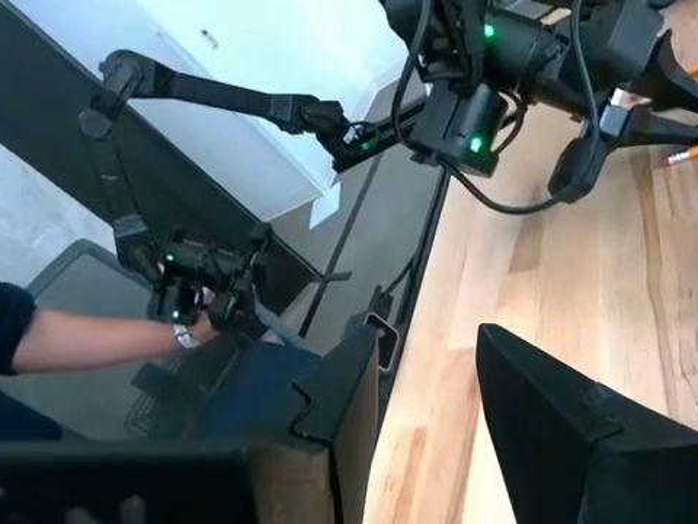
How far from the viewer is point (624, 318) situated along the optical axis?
309 millimetres

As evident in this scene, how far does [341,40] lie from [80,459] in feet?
11.837

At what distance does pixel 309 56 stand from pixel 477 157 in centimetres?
311.8

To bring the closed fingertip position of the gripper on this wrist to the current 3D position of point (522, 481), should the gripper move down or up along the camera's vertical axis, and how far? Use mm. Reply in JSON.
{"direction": "down", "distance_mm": 18}

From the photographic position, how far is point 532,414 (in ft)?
0.240

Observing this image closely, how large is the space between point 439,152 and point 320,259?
2.361m

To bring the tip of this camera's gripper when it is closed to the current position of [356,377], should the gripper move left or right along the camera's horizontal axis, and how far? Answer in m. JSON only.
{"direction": "left", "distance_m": 0.019}

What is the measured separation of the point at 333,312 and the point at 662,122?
1947 millimetres

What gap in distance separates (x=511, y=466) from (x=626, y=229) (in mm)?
338

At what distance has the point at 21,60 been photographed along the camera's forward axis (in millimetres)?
1858

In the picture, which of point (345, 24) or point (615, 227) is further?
point (345, 24)

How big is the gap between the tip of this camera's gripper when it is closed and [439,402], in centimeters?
28.9

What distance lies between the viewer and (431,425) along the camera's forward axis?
366mm

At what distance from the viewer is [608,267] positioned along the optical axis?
0.343 metres

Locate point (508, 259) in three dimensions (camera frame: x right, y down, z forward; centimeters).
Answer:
(14.8, -0.2, 42.6)

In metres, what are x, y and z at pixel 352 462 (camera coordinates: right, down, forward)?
(0.001, 0.029, 0.068)

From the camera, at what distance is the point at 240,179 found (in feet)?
10.684

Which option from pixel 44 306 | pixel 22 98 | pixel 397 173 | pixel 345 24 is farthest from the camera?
pixel 345 24

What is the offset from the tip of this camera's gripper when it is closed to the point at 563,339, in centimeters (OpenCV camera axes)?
(13.7, 3.8, 22.4)

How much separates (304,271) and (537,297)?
7.251 feet

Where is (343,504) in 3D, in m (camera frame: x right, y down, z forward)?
(-0.001, 0.032, 0.063)

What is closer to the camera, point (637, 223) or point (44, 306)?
point (637, 223)

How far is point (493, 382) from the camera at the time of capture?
90 mm

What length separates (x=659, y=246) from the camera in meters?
0.324

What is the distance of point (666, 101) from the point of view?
0.369m

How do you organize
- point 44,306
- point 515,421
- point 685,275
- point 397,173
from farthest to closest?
point 397,173 → point 44,306 → point 685,275 → point 515,421

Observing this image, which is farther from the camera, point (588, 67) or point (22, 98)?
point (22, 98)
